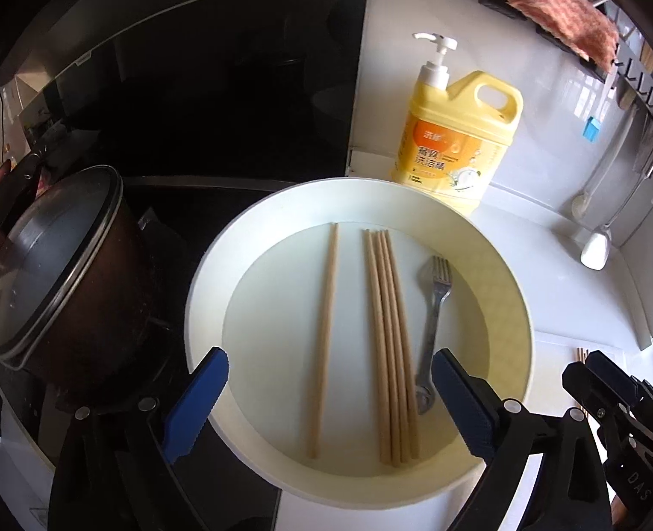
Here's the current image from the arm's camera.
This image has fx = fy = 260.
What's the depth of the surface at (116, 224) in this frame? 5.2 in
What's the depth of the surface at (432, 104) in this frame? 9.1 in
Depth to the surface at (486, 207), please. 15.3 in
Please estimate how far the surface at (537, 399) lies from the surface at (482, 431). 9.8 in
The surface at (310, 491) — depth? 4.2 in
